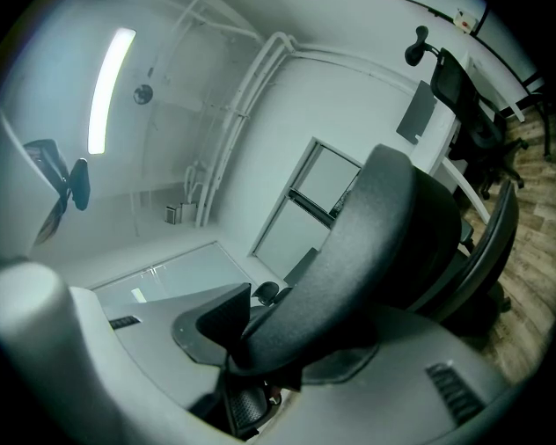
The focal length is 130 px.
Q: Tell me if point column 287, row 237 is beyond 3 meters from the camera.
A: No.
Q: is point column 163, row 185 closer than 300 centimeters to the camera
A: Yes.
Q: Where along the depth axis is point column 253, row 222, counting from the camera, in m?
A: Around 2.076 meters.
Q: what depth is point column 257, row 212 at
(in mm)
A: 2000 millimeters from the camera.
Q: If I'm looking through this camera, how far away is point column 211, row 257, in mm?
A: 2017 millimeters.
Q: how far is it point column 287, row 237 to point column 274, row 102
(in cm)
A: Estimated: 196.9 centimeters.
